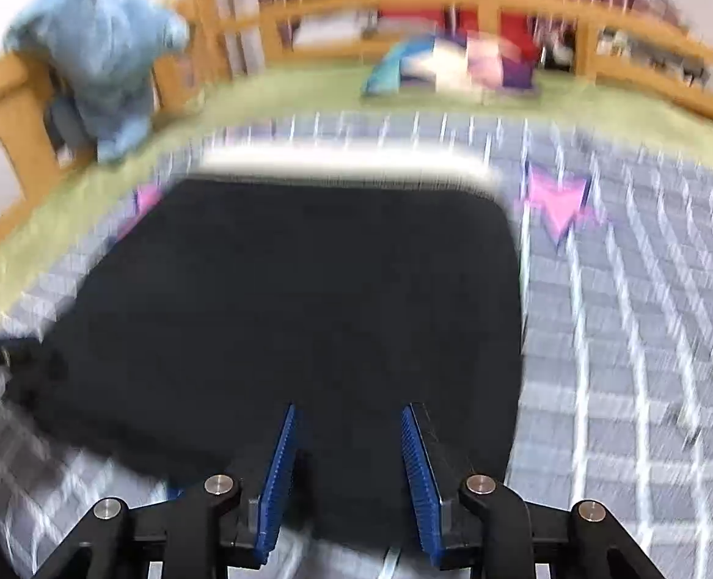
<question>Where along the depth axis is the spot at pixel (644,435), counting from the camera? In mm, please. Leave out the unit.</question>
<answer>158</answer>
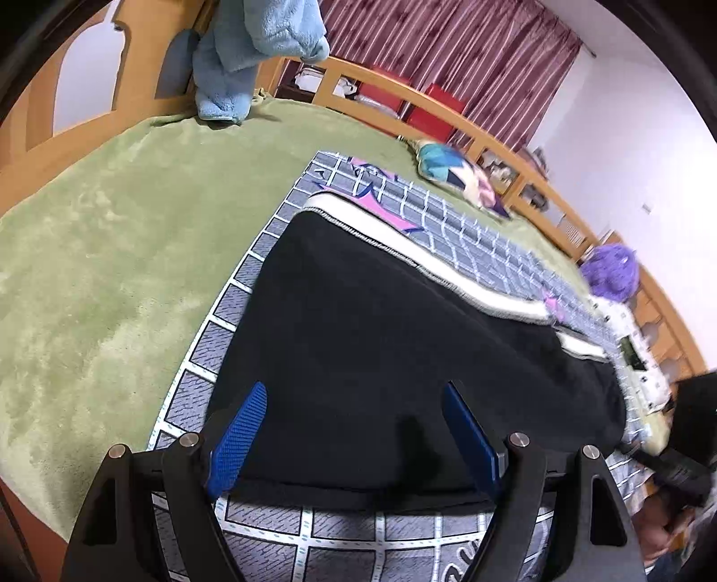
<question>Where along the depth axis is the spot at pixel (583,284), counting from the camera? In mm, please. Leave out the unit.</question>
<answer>1075</answer>
